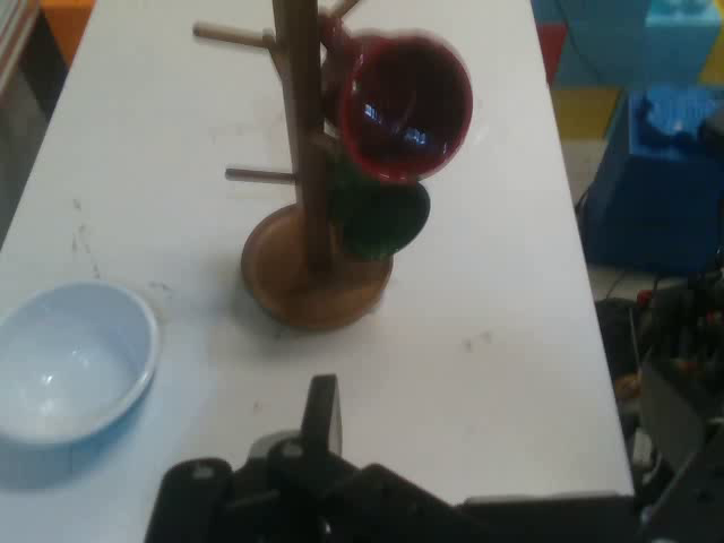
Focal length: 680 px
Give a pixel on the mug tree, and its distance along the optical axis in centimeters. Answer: 300,136, 51.4 cm
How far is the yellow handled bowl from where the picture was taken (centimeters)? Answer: Yellow handled bowl not visible.
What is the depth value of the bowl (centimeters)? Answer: 62.0 cm.
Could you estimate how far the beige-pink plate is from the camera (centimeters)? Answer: No beige-pink plate visible.
